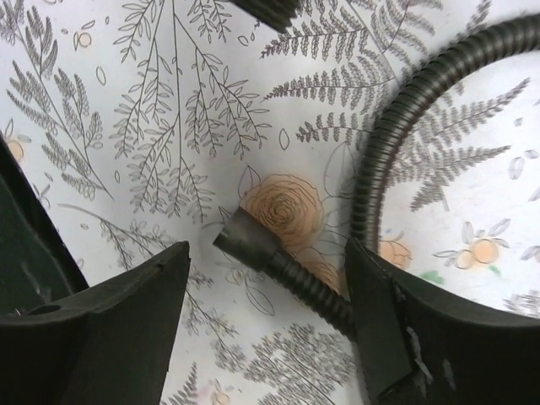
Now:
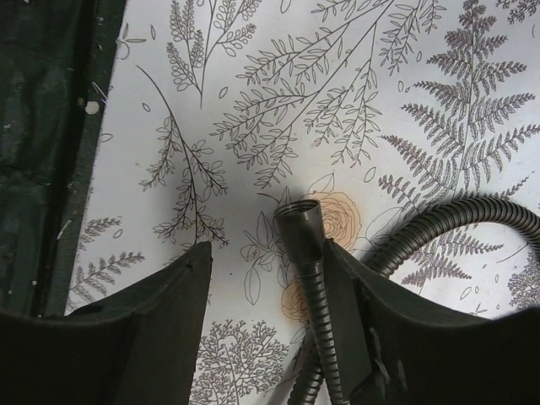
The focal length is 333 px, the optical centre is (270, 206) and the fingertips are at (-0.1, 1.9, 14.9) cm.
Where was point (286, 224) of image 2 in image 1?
[222, 246]
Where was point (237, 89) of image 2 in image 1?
[123, 165]
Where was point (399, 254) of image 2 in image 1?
[374, 185]
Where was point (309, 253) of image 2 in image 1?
[257, 258]
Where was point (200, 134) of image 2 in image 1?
[128, 217]
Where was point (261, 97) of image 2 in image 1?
[143, 157]
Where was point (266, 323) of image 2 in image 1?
[298, 324]
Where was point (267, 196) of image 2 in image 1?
[210, 224]
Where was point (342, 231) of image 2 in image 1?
[301, 206]
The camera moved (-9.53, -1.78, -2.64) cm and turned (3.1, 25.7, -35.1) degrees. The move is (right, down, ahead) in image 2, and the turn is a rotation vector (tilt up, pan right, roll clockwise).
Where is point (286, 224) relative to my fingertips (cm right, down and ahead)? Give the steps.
Match in image 1: (222, 246)
Lens distortion: small
Without the rotation = (222, 246) rotated by (-3.1, -25.7, 35.1) degrees = (31, 180)
Parallax in x = 31 − 286 = -255 px
Pixels from centre = 31 − 270 = -239 px
Depth = (focal length × move right − pixels from centre × move ahead) / parallax = (333 × (-9.53) − (-239) × (-2.64)) / (-255) = (-3173.49 − 630.96) / (-255) = -3804.45 / (-255) = 14.9 cm
Right of the camera = (x − centre x) × depth / focal length = (286 − 270) × 14.9 / 333 = 0.7 cm
Down from the camera = (y − centre y) × depth / focal length = (224 − 206) × 14.9 / 333 = 0.8 cm
From the fingertips = (right, down, depth) − fingertips = (0.7, 0.8, 14.9) − (-0.1, 1.9, 14.9) = (0.8, -1.1, 0.0) cm
Between the fingers? maybe
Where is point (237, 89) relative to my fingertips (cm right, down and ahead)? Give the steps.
Match in image 1: (123, 165)
Lens distortion: small
Without the rotation = (123, 165) rotated by (-3.1, -25.7, 35.1) degrees = (-29, 14)
Parallax in x = -29 − 237 = -266 px
Pixels from centre = -29 − 270 = -299 px
Depth = (focal length × move right − pixels from centre × move ahead) / parallax = (333 × (-9.53) − (-299) × (-2.64)) / (-266) = (-3173.49 − 789.36) / (-266) = -3962.85 / (-266) = 14.9 cm
Right of the camera = (x − centre x) × depth / focal length = (237 − 270) × 14.9 / 333 = -1.5 cm
Down from the camera = (y − centre y) × depth / focal length = (89 − 206) × 14.9 / 333 = -5.2 cm
From the fingertips = (right, down, depth) − fingertips = (-1.5, -5.2, 14.9) − (-0.1, 1.9, 14.9) = (-1.4, -7.1, 0.0) cm
Between the fingers? no
